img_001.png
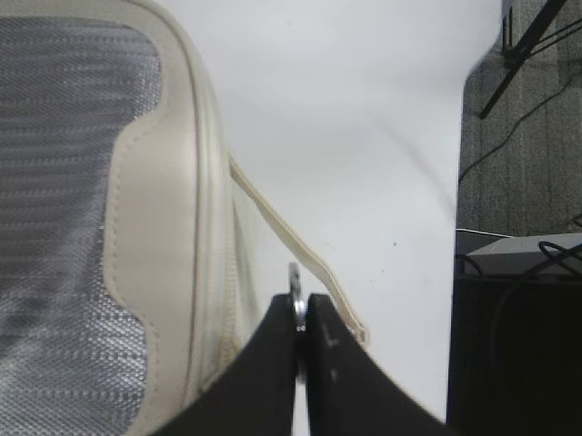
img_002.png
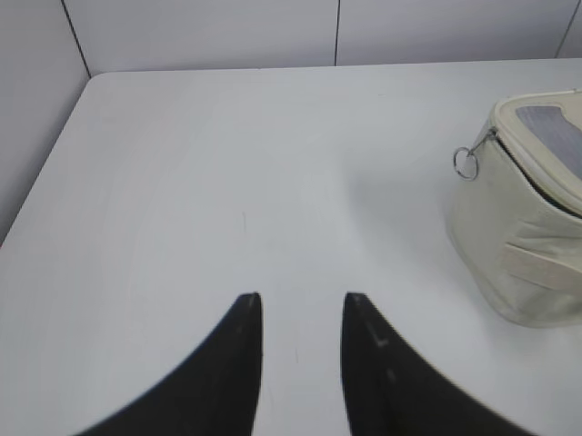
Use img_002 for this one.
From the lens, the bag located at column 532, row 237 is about 32.8 cm away.
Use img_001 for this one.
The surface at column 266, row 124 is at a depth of 30.6 cm.
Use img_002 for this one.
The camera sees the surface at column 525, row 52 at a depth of 75.8 cm.
